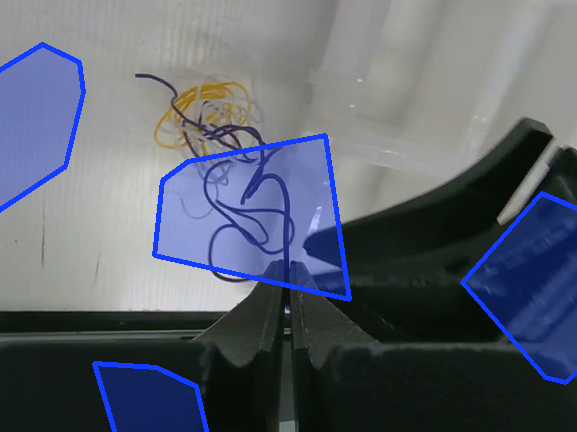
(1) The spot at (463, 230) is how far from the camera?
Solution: The spot at (463, 230) has a depth from the camera of 7.5 inches.
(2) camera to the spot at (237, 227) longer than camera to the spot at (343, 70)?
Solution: yes
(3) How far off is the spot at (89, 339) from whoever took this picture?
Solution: The spot at (89, 339) has a depth from the camera of 14.6 inches.
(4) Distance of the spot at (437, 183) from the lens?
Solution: Seen from the camera, the spot at (437, 183) lies at a depth of 13.0 inches.
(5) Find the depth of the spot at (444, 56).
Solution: The photo places the spot at (444, 56) at a depth of 13.7 inches.
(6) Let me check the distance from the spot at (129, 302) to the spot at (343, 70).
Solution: The distance separating the spot at (129, 302) and the spot at (343, 70) is roughly 10.7 inches.
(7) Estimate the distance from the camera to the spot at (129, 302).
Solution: In this image, the depth of the spot at (129, 302) is roughly 14.6 inches.
